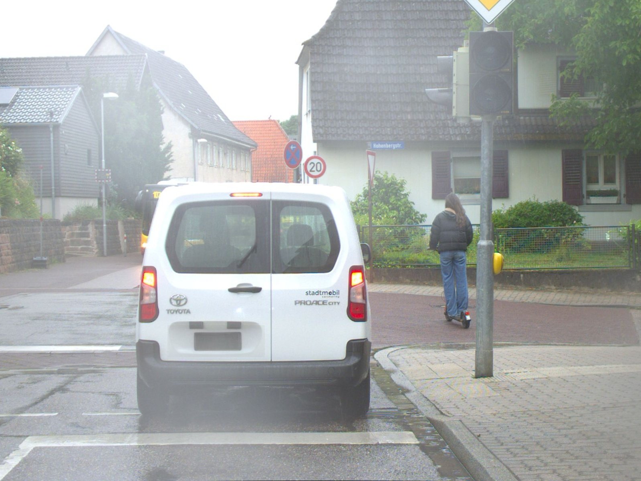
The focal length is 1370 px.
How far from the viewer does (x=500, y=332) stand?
1910 cm

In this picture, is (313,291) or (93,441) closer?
(93,441)

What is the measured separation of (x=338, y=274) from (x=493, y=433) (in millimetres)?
1720

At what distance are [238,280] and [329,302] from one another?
68cm

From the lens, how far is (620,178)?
40288 millimetres

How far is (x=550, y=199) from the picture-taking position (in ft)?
120

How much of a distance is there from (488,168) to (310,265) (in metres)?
27.4

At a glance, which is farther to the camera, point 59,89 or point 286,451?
point 59,89

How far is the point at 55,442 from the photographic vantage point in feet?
30.8

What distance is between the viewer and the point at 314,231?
1005cm

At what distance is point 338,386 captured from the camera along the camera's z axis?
9964 millimetres

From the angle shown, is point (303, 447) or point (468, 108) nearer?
point (303, 447)

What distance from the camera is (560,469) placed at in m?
7.75

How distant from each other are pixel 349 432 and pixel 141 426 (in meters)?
1.54

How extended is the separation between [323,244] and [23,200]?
31.4m

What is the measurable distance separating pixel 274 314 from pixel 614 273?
17113mm

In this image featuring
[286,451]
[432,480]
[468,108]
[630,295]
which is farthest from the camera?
[630,295]

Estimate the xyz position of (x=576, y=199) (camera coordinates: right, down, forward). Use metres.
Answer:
(6.84, -1.08, 36.70)

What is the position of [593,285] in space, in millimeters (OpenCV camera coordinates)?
(5178, 858, 26091)

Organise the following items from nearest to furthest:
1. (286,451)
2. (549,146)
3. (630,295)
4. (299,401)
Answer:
1. (286,451)
2. (299,401)
3. (630,295)
4. (549,146)

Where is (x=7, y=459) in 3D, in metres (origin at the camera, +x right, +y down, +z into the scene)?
(-2.02, 1.40, 8.87)

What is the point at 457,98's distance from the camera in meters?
12.7

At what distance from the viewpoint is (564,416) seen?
1002 centimetres
